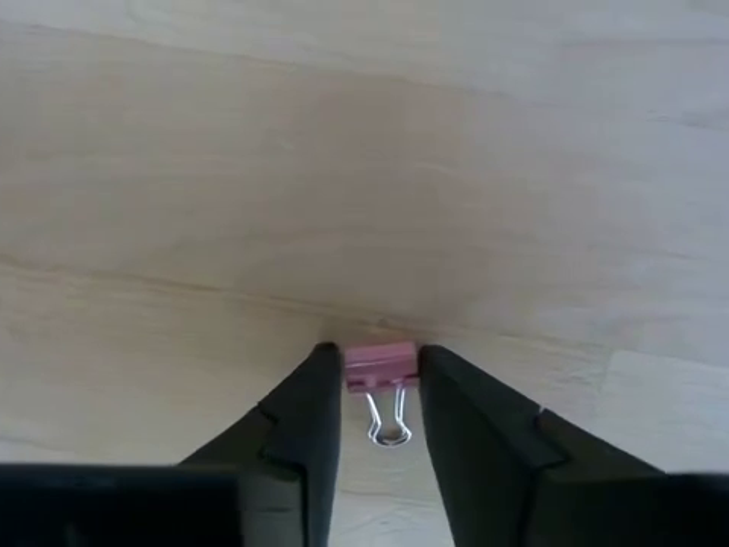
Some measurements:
[INFO] the small pink binder clip located at 378,369 range from camera: 3.9 inches.
[INFO] depth at point 85,91: 3.3 inches.
[INFO] depth at point 621,417: 4.3 inches.
